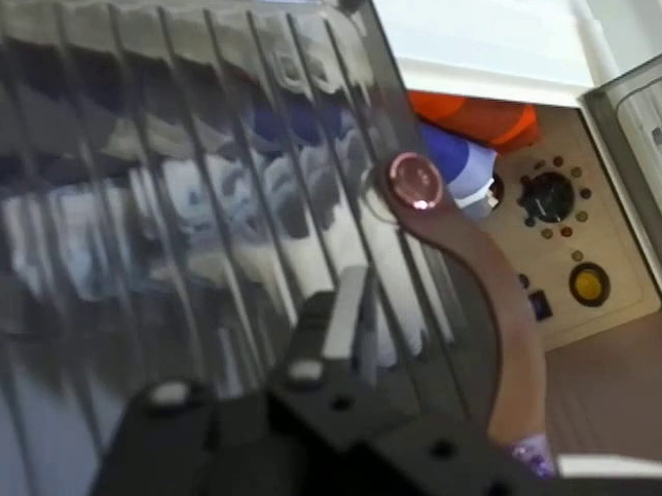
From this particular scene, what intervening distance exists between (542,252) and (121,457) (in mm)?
326

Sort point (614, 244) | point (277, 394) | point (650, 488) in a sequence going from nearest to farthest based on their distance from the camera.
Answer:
point (650, 488) < point (277, 394) < point (614, 244)

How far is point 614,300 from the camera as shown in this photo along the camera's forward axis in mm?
367

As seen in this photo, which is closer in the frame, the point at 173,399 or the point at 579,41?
the point at 173,399

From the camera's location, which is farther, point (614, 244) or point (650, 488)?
point (614, 244)

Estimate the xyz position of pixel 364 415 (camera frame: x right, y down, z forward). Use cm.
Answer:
(0.5, 2.3, 10.7)

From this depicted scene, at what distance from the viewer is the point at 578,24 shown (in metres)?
0.388

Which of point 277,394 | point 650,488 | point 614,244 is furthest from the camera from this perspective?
point 614,244

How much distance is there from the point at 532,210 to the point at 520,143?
3.7cm

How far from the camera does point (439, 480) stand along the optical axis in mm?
87

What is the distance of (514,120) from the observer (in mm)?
368

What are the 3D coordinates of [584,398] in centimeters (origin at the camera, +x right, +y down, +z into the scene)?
(13.3, 8.0, 38.6)

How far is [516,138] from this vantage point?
385mm

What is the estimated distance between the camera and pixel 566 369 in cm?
39.2

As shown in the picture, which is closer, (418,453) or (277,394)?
(418,453)

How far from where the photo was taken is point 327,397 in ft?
0.368

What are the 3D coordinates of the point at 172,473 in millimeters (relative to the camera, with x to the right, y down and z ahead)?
(-19, 28, 98)

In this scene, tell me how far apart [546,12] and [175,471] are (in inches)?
13.47

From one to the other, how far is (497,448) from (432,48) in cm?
25.0

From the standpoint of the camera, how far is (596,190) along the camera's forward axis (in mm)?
369

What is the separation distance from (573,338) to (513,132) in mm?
113

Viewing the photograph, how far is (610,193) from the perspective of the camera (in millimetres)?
364

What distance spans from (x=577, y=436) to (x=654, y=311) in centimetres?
8.4
